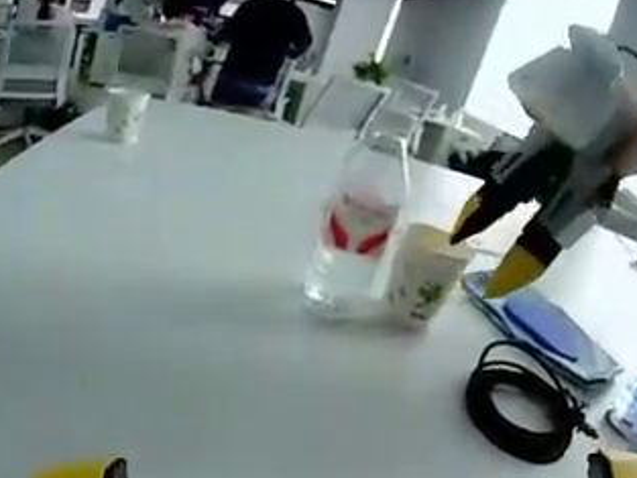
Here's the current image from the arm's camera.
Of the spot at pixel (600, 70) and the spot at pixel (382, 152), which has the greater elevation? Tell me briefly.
The spot at pixel (600, 70) is higher.
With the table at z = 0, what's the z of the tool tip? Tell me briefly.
The drop is 9.7 centimetres.
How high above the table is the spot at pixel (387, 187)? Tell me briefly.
It's 12.0 centimetres up.
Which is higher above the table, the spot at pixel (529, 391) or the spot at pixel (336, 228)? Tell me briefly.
It's the spot at pixel (336, 228).
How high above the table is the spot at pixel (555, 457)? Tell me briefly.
It's 0.0 centimetres up.
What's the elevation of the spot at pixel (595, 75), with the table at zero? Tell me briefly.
Its height is 25.5 centimetres.
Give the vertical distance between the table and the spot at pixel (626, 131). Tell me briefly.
It's 23.3 centimetres up.
